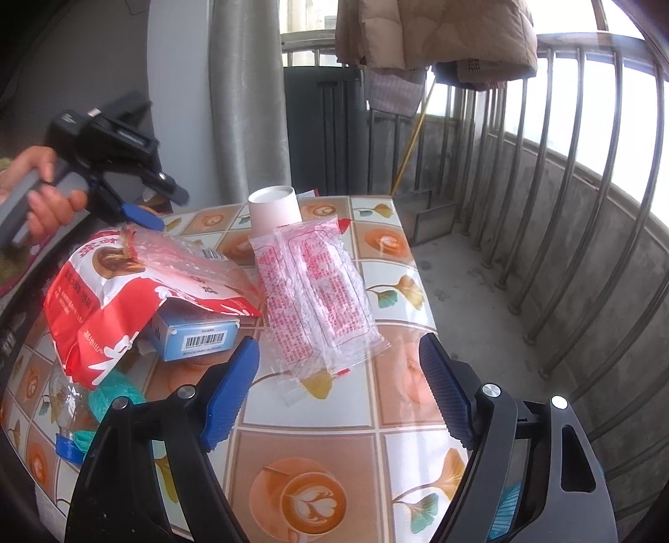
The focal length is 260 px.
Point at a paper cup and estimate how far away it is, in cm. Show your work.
Pixel: (274, 209)
Endpoints: (249, 214), (298, 203)
Size in the image = sqrt((298 - 249)^2 + (214 - 203)^2) = 50 px
Actual size ≈ 5.1 cm
Depth = focal length * actual size / size in the image = 260 * 5.1 / 50 = 26.5 cm
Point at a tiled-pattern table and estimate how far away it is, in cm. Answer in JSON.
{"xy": [314, 480], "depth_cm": 12.8}
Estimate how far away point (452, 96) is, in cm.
109.4
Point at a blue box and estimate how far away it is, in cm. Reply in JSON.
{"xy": [197, 334], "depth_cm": 16.6}
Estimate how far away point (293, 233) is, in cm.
21.7
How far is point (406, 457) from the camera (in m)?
0.14
